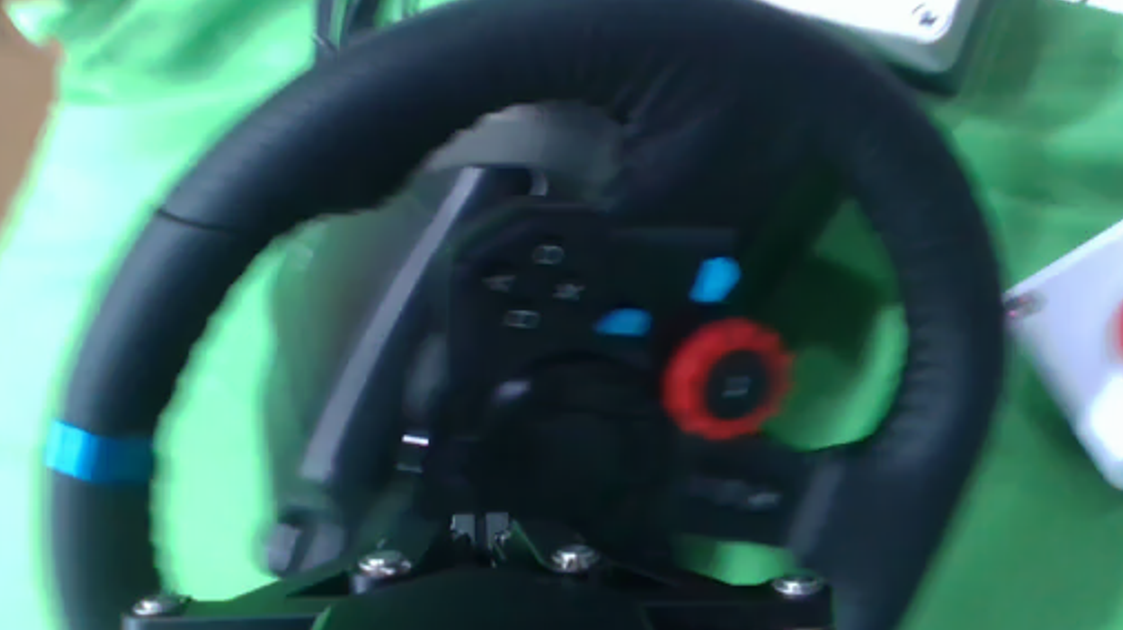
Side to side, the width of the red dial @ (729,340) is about 4 cm.
